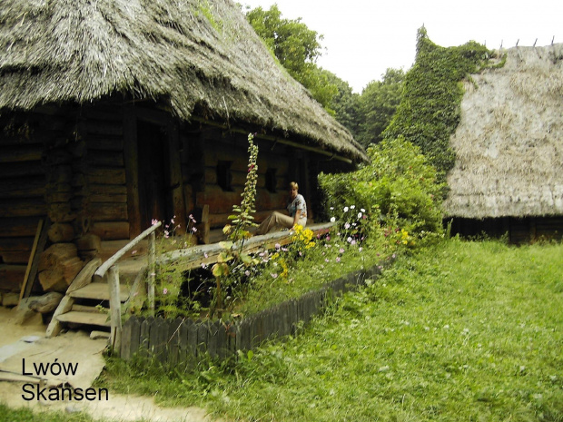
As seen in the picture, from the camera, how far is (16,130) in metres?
5.28

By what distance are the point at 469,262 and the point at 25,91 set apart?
8014mm

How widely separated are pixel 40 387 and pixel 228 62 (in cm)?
540

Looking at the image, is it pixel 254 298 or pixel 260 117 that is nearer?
pixel 254 298

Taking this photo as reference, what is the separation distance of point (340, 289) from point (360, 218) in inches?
149

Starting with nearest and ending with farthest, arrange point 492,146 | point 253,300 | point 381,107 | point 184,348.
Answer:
point 184,348 → point 253,300 → point 492,146 → point 381,107

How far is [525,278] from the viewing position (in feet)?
25.2

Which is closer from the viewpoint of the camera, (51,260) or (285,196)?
(51,260)

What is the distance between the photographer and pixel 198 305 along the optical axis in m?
4.43

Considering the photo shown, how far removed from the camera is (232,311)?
15.1ft

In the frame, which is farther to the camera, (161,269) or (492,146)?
(492,146)

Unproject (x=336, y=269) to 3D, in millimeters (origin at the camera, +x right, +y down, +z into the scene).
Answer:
(805, 864, 6297)

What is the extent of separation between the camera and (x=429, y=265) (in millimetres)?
8078

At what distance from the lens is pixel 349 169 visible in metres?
12.1

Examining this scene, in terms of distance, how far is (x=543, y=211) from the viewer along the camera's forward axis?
38.1ft

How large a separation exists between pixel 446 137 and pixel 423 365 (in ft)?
37.4

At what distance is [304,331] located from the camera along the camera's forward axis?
4.79 m

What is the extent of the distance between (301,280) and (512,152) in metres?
10.1

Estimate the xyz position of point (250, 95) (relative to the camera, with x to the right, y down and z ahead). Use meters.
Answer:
(-0.46, -1.71, 6.36)

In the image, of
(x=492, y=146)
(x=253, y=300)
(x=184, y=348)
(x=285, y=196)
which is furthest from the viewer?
(x=492, y=146)

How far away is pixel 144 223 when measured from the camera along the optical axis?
249 inches

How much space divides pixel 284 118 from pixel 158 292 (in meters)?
3.71

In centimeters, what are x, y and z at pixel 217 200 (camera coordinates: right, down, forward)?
(-107, -18, 717)
